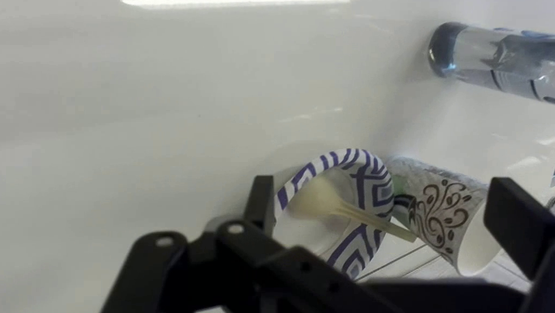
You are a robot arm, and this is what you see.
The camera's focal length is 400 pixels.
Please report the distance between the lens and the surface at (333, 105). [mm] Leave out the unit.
337
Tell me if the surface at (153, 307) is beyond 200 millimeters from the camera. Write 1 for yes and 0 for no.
0
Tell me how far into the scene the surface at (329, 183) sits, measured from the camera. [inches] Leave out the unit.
14
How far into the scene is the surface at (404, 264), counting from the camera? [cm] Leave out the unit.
49
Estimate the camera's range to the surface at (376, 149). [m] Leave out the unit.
0.39
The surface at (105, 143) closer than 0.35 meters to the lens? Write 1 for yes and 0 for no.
1
